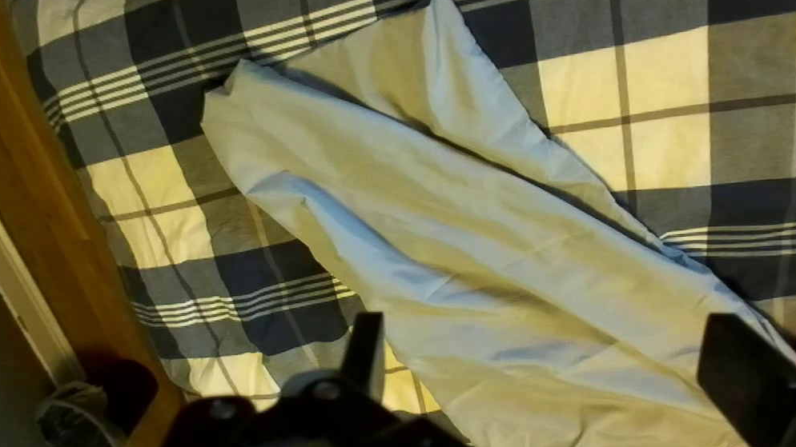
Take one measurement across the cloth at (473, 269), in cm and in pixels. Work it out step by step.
Actual size ≈ 32.3 cm
Edge pixels: (393, 348), (582, 164)
Apparent size = √((582 − 393)² + (348 − 164)²) = 264 px
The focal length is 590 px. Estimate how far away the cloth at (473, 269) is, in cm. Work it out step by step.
Distance = focal length × actual size ÷ apparent size = 590 × 32.3 ÷ 264 = 72.2 cm
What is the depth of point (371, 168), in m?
0.671
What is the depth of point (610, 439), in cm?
78.7
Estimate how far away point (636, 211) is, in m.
0.649
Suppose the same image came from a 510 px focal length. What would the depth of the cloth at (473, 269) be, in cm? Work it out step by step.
Distance = focal length × actual size ÷ apparent size = 510 × 32.3 ÷ 264 = 62.4 cm
